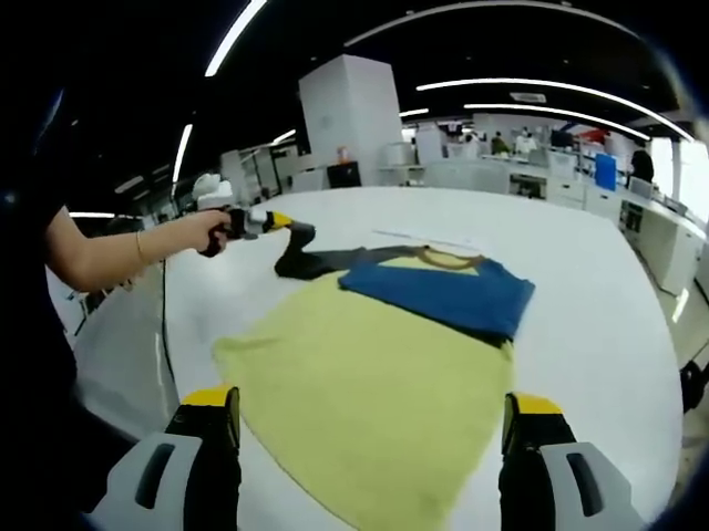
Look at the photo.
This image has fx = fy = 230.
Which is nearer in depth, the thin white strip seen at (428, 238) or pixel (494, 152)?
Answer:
Pretty sure it's the thin white strip seen at (428, 238).
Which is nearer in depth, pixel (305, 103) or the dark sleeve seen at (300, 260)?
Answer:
Pretty sure it's the dark sleeve seen at (300, 260).
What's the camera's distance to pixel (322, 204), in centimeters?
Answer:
It's about 111.5 centimeters away.
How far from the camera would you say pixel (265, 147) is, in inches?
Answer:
Estimated at 192.6 inches.
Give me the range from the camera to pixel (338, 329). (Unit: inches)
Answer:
Depth: 12.4 inches.
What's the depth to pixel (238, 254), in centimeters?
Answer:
68.7 centimeters from the camera.
